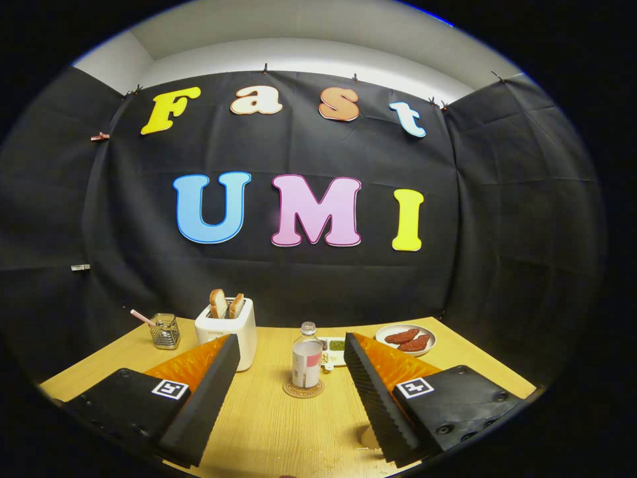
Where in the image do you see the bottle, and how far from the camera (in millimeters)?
[306,364], 363 millimeters

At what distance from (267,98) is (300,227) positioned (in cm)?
70.5

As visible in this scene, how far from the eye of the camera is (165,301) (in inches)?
26.79

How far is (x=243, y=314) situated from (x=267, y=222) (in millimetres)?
408

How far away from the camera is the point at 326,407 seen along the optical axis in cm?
31.2

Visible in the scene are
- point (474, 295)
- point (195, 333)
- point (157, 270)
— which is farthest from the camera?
point (474, 295)

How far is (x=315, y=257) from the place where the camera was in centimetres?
81.6

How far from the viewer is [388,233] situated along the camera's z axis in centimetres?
90.0

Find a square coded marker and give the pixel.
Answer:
(170, 389)

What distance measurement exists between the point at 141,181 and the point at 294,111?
2.415 ft

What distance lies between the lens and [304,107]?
80.8 centimetres

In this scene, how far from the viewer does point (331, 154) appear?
83.4 centimetres

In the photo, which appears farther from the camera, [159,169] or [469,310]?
[469,310]

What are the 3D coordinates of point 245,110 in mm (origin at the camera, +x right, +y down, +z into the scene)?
(-296, -649, 752)

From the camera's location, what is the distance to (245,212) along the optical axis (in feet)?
2.47

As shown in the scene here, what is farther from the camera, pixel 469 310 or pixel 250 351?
pixel 469 310

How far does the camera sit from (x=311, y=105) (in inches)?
32.11

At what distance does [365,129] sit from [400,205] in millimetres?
432

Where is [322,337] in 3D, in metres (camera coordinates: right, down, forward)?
(0.020, 0.357, 0.625)
